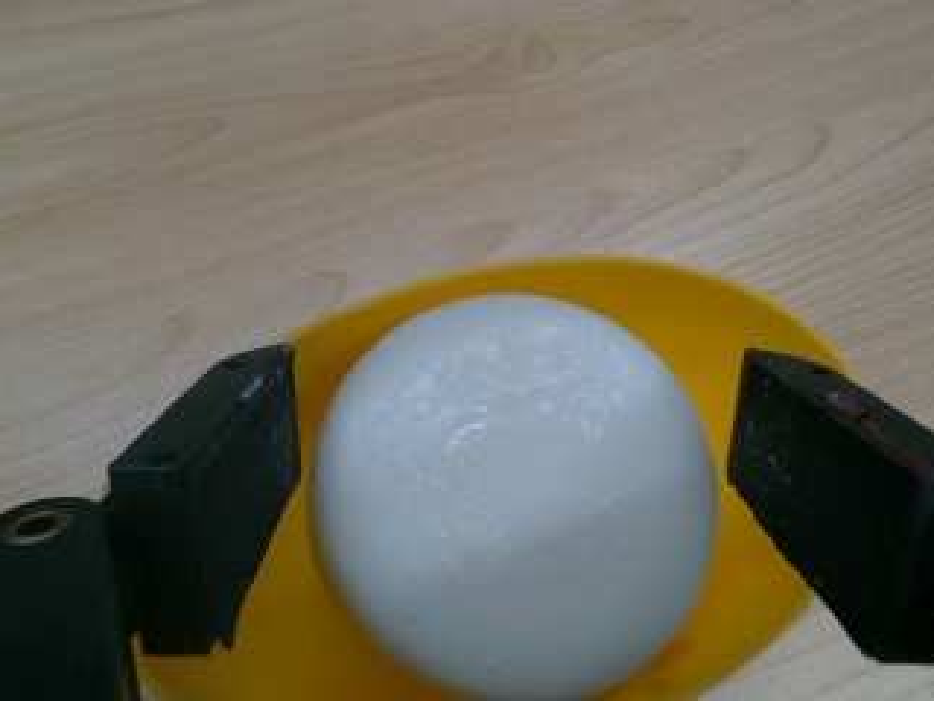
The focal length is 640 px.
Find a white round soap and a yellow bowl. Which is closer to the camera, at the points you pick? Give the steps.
White round soap: pixel (453, 582), depth ≈ 7.4 cm
Yellow bowl: pixel (672, 316), depth ≈ 10.9 cm
Comparison: 7.4 < 10.9
Answer: white round soap
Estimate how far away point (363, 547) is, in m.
0.08
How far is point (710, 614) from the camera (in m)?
0.10
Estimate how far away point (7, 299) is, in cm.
16.3
